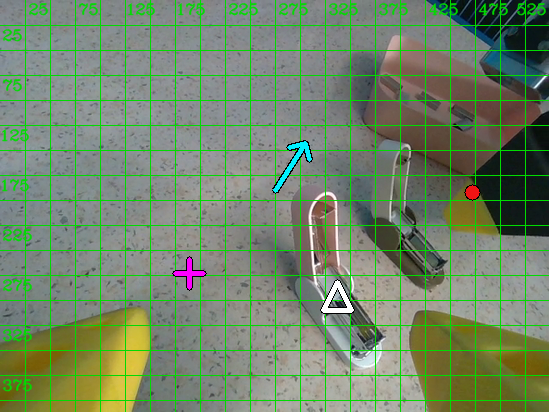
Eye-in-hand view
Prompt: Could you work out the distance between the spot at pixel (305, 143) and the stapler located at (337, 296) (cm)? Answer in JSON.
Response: {"estimate_cm": 14.6}

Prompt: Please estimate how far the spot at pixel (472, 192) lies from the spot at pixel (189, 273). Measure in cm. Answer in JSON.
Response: {"estimate_cm": 17.5}

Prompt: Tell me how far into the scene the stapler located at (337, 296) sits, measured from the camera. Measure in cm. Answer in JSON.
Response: {"estimate_cm": 20.2}

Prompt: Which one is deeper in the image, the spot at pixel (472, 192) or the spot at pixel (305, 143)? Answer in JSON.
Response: {"estimate": "spot at pixel (305, 143)"}

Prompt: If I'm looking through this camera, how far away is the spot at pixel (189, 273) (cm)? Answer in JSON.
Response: {"estimate_cm": 20.6}

